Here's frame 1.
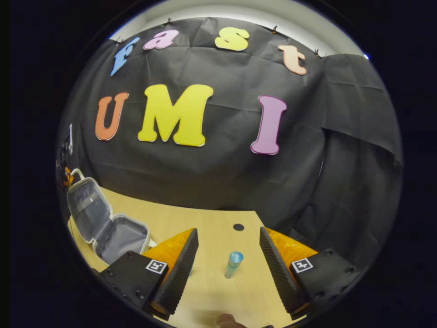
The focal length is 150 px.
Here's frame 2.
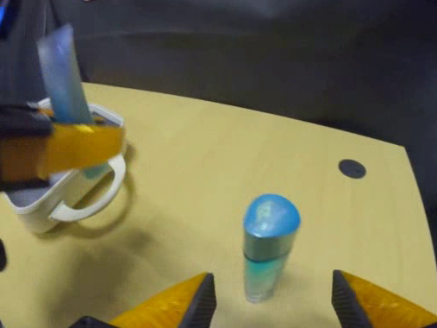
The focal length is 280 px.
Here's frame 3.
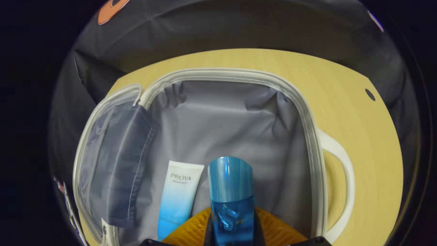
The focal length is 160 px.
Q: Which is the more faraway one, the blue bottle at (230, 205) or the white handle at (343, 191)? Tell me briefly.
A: That would be the white handle.
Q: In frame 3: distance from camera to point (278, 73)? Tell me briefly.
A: About 0.354 m.
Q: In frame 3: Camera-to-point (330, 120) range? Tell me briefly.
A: The depth is 0.250 m.
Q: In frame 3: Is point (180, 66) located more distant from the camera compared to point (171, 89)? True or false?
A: True.
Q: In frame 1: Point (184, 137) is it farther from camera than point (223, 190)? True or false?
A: False.
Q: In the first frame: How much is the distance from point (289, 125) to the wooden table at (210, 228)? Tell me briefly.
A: ~0.703 m
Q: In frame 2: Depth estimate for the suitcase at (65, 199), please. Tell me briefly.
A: 0.356 m, roughly.
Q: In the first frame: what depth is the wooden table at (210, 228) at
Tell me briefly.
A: 0.624 m from the camera.
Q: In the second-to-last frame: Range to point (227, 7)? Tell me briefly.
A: It's about 0.551 m away.
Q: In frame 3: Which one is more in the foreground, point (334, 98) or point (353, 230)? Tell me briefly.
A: Point (353, 230) is nearer the lens.
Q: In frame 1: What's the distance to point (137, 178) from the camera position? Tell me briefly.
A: It's roughly 0.683 m from the lens.
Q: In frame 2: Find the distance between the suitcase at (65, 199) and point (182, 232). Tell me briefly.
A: Close to 0.178 m.
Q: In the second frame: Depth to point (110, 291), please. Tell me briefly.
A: 0.293 m.
